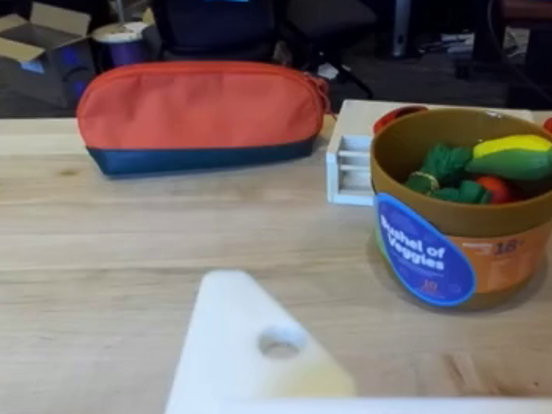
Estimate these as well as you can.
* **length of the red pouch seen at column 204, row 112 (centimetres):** 24.4
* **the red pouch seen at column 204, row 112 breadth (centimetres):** 10.5
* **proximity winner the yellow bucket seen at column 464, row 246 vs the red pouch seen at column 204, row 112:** yellow bucket
